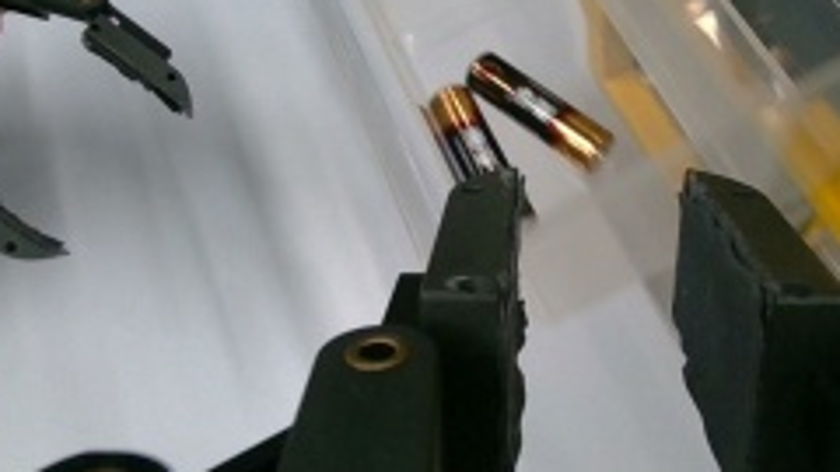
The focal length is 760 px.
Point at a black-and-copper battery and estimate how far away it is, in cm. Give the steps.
Position in the image: (512, 92)
Edge pixels: (471, 63), (603, 155)
Size in the image = √((603 - 471)² + (155 - 63)²) = 161 px
Real size ≈ 5.0 cm
Distance = focal length × real size / size in the image = 760 × 5.0 / 161 = 23.6 cm
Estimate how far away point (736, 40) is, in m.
0.165
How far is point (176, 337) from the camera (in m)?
0.348
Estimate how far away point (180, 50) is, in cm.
41.7
